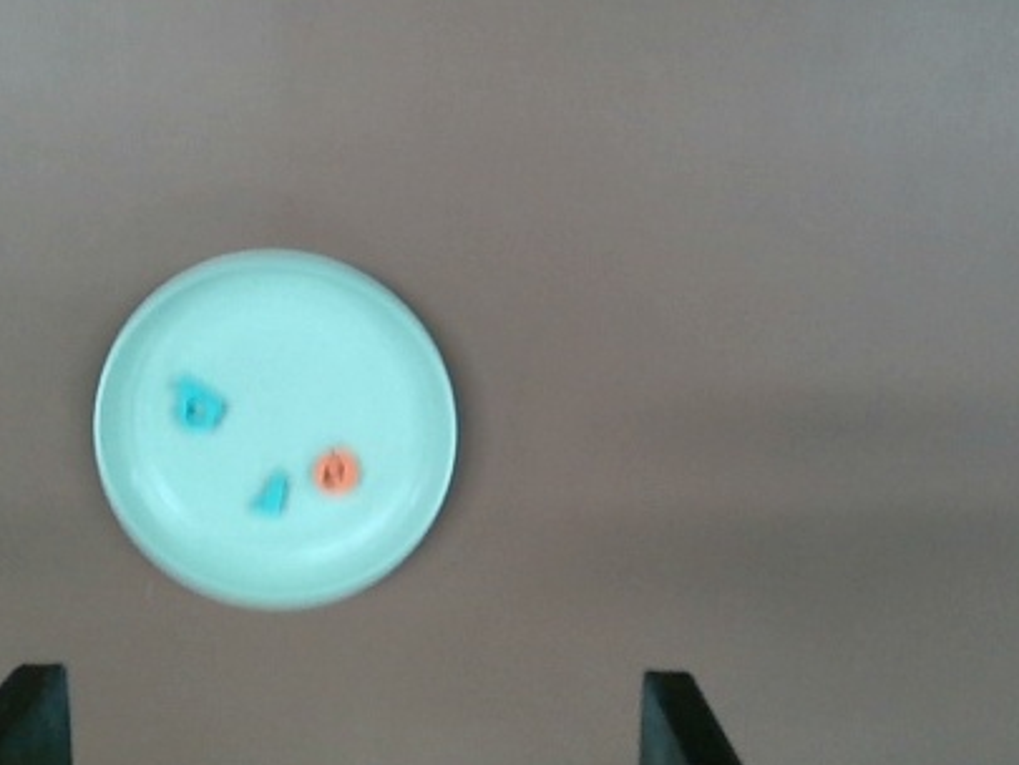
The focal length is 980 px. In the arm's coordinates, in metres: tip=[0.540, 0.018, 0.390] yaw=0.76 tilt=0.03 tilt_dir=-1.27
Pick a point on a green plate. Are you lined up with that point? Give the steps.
Green plate: pixel (275, 416)
Spot straight below the gripper: (410, 351)
Offset right in the picture ~ -0.079 m
Offset up in the picture ~ -0.038 m
Picture right, in the arm's axes = (cos(yaw), sin(yaw)) = (cos(0.76), sin(0.76)) = (0.725, 0.689)
Picture up, in the arm's axes = (-sin(yaw), cos(yaw)) = (-0.689, 0.725)
Move = offset right * picture right + offset up * picture up = -0.079 * (0.725, 0.689) + (-0.038) * (-0.689, 0.725) = (-0.031, -0.082) m
New position = tip + move = (0.540, 0.018) + (-0.031, -0.082) = (0.509, -0.064) m
Length of the move = sqrt((-0.031)**2 + (-0.082)**2) = 0.088 m
Lined up (within 0.02 m)? 0.088 >= 0.02, so no
